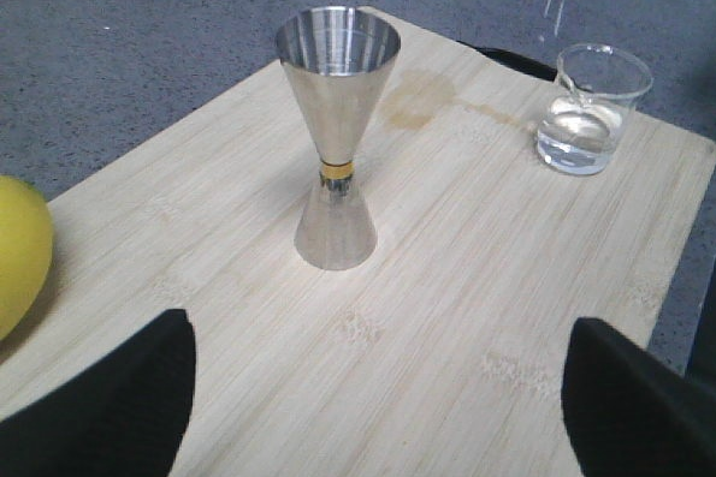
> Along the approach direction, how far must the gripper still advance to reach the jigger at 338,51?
0.145 m.
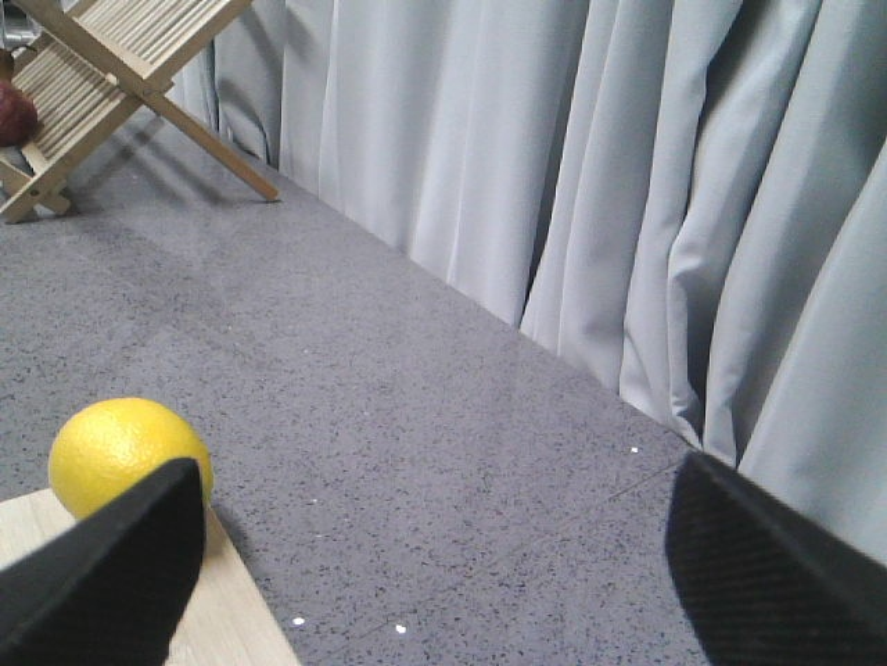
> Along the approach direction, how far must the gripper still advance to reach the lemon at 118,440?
0.181 m.
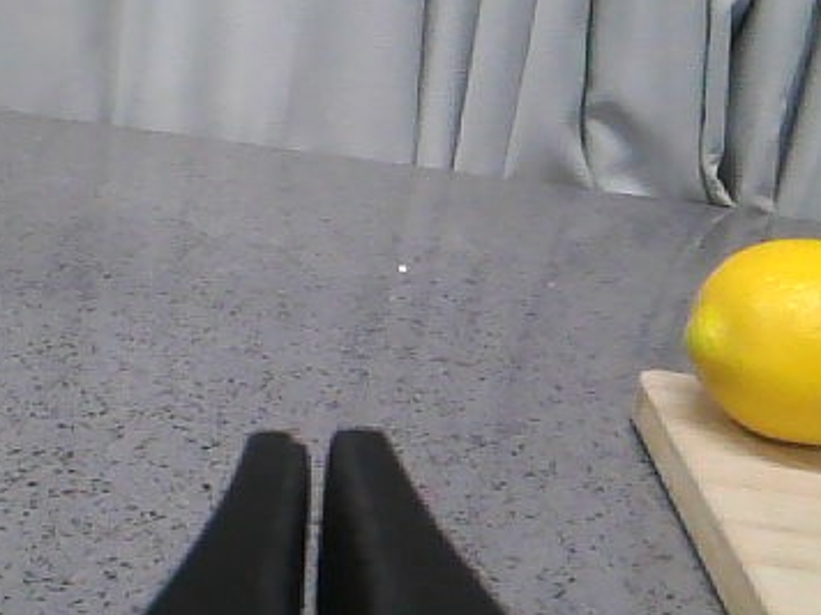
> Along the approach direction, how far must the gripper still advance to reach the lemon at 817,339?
0.200 m.
